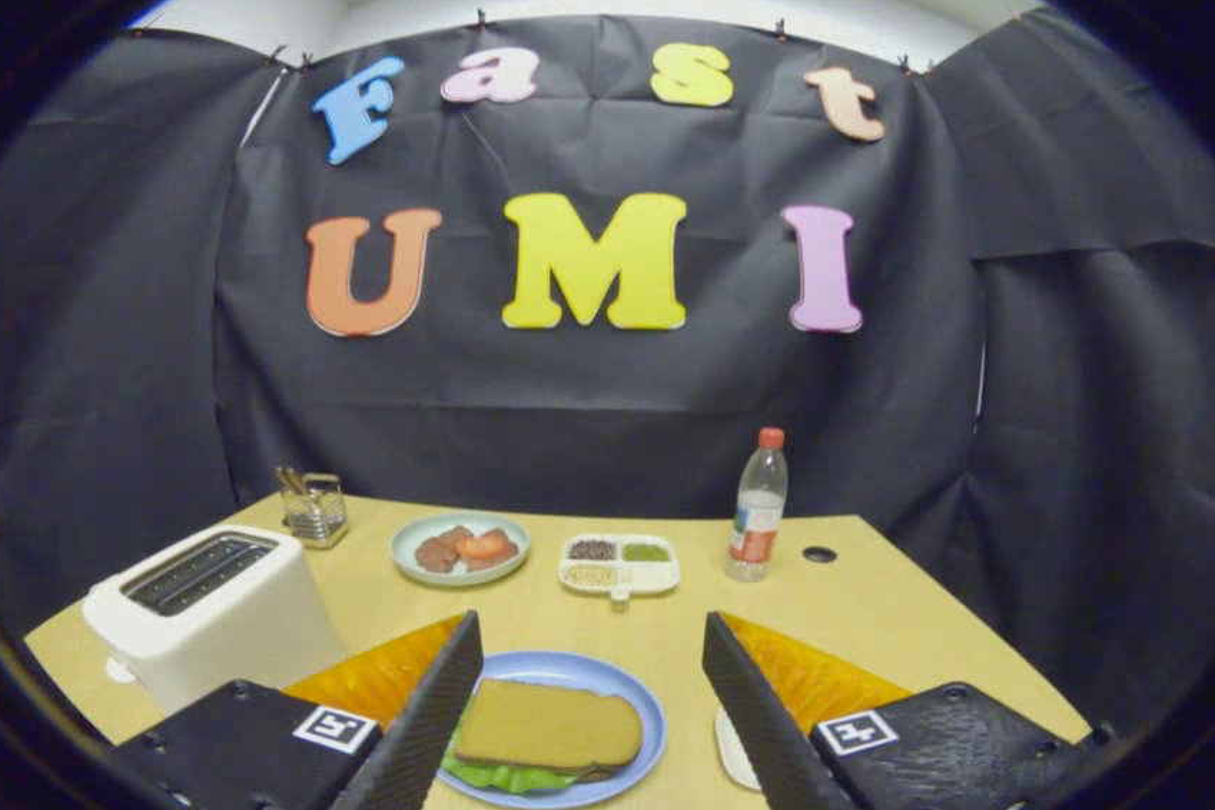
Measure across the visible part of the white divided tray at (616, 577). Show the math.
Physical size: about 16.0 cm
Edges: (560, 568), (679, 568)
Size in pixels = 679 - 560 = 119 px
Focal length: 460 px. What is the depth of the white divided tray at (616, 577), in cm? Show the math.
Distance = focal length * physical size / size in pixels = 460 * 16.0 / 119 = 61.8 cm
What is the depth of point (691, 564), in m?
0.634
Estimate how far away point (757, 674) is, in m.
0.097
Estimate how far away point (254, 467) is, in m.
0.828
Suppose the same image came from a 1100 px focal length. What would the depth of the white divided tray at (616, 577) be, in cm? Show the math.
Distance = focal length * physical size / size in pixels = 1100 * 16.0 / 119 = 147.9 cm
